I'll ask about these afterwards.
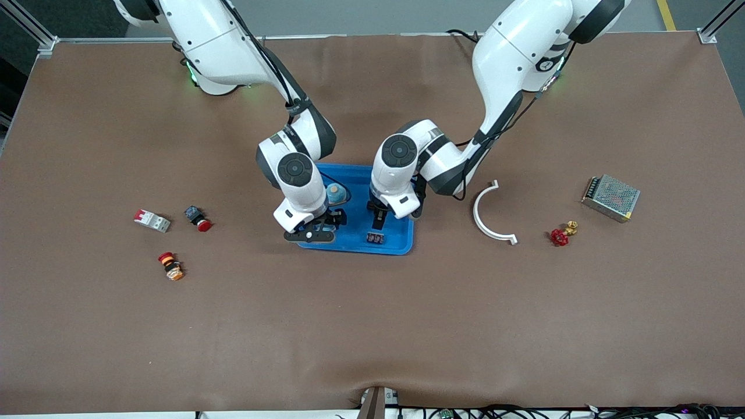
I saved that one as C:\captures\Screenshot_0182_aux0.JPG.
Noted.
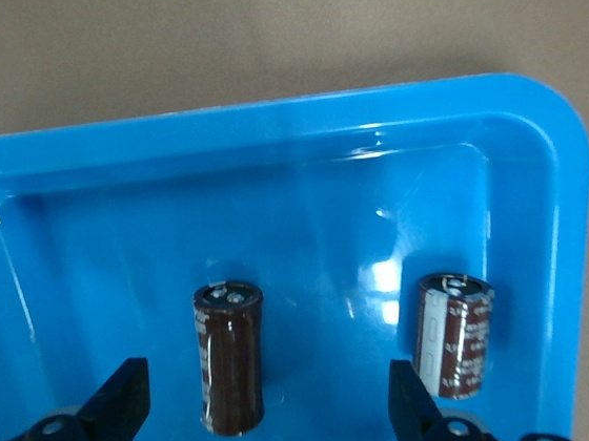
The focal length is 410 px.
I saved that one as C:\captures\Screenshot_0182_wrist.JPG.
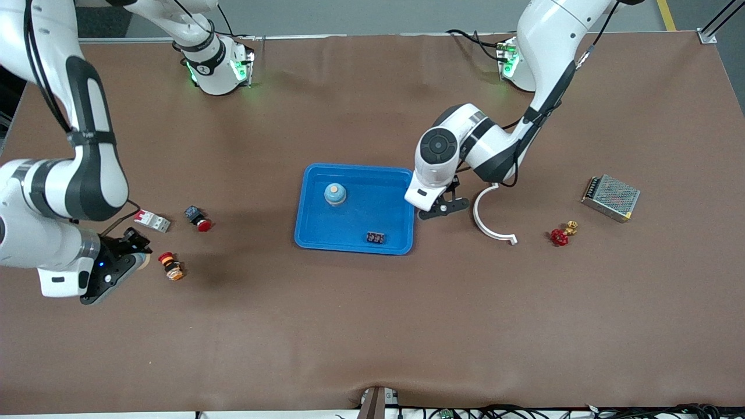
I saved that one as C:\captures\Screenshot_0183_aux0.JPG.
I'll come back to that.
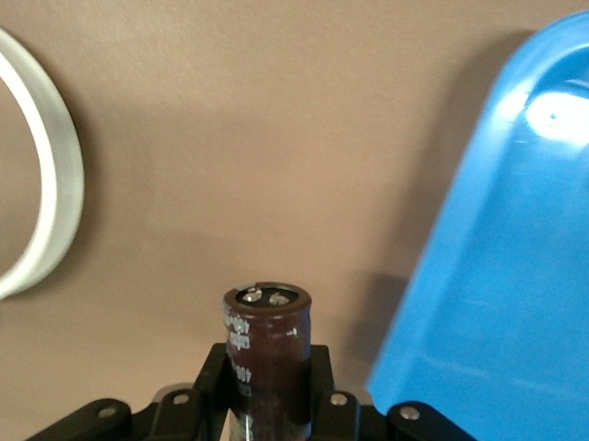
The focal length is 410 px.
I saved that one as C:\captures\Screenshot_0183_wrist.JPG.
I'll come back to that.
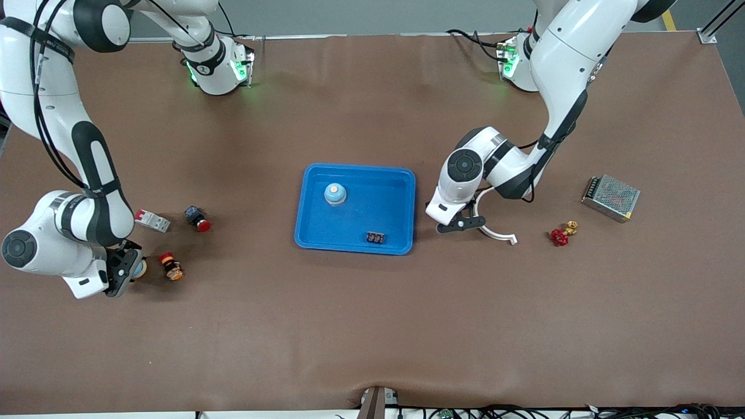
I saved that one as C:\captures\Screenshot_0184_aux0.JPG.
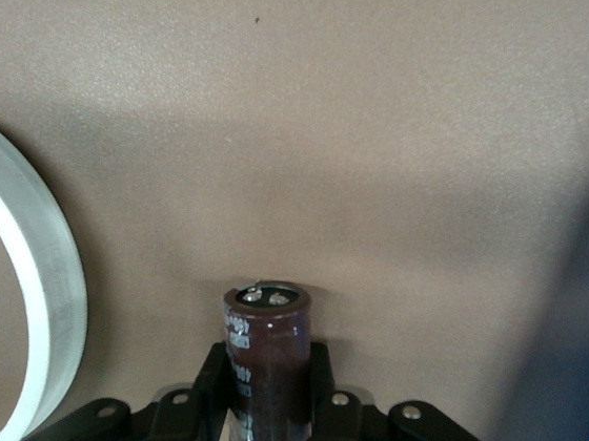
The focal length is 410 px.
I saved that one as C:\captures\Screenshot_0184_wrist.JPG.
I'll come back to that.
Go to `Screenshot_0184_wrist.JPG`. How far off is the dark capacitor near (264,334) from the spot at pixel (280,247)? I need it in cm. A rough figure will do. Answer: They're about 3 centimeters apart.
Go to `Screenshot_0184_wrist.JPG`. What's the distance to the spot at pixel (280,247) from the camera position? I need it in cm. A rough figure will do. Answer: Maybe 15 centimeters.
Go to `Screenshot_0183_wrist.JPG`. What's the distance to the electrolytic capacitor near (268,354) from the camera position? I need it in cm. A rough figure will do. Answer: Maybe 13 centimeters.
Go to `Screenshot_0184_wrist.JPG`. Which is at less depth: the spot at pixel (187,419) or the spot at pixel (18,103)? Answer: It looks like the spot at pixel (187,419) is nearer.
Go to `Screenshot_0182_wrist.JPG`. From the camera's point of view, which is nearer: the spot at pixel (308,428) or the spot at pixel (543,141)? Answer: The spot at pixel (543,141) is the nearer one.
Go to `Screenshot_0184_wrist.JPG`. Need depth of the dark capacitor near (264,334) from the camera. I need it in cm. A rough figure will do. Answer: Close to 13 centimeters.
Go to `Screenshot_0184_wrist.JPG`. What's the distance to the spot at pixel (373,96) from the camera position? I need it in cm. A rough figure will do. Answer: 13 centimeters from the camera.
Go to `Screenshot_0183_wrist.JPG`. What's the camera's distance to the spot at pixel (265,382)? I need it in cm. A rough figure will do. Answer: About 13 centimeters.
